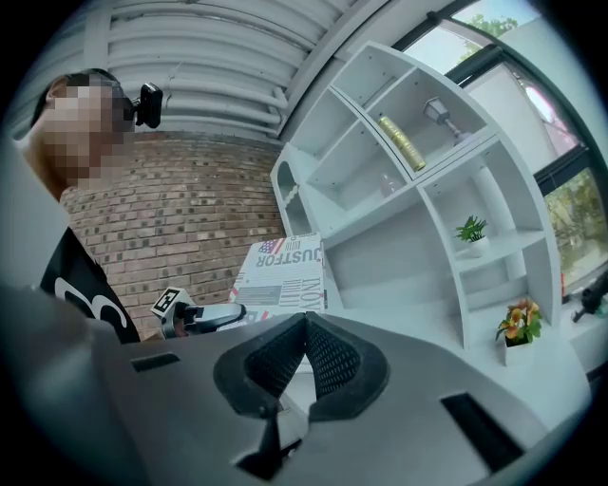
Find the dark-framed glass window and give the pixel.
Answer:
[556, 132]

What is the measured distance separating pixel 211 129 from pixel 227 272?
4.356 feet

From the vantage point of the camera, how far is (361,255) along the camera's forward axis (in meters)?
0.827

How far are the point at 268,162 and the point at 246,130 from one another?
46.8 cm

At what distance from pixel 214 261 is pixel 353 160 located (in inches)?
35.68

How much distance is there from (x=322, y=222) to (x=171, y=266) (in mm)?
805

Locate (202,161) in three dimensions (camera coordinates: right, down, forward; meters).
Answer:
(-0.766, -0.608, 0.862)

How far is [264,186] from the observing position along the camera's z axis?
109.3 cm

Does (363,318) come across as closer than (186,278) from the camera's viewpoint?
No

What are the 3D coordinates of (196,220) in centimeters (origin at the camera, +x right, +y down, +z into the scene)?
(-64.2, -13.0, 72.7)

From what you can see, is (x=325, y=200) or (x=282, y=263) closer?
(x=282, y=263)

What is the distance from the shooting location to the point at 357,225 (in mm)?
582

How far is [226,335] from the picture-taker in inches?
2.67

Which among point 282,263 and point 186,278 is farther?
point 186,278

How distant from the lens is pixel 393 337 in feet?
0.207

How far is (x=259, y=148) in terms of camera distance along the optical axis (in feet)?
4.041

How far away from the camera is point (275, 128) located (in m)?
1.183

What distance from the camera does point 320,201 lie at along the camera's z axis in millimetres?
717
